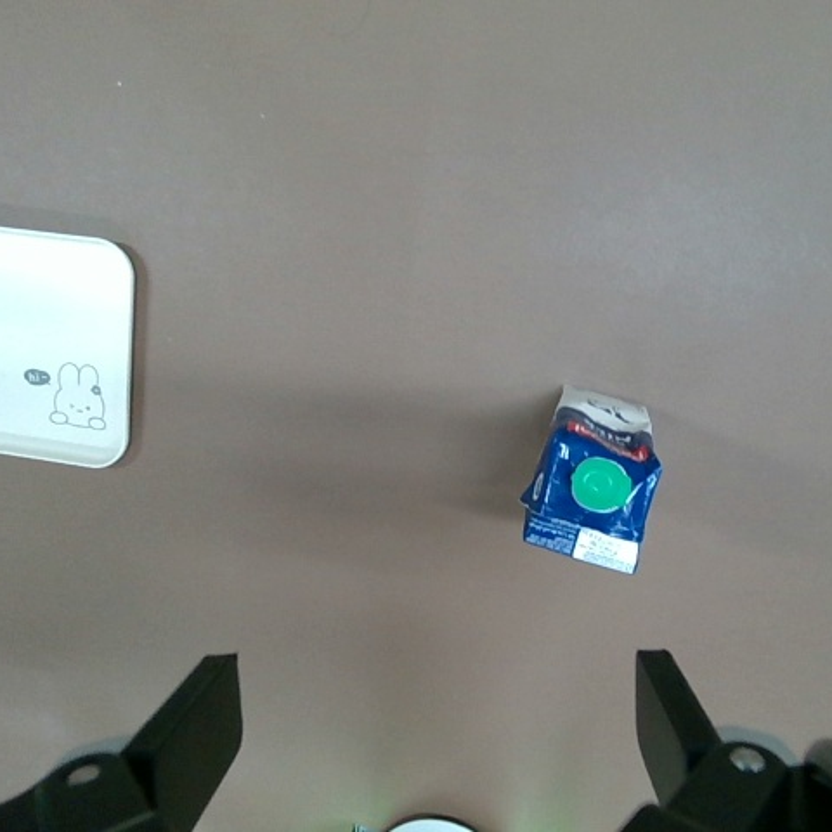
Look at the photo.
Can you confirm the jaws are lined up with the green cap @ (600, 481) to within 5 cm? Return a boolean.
False
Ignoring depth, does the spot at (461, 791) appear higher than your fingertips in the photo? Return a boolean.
False
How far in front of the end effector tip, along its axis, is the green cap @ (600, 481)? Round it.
Approximately 24 cm
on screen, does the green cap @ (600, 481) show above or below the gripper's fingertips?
Above
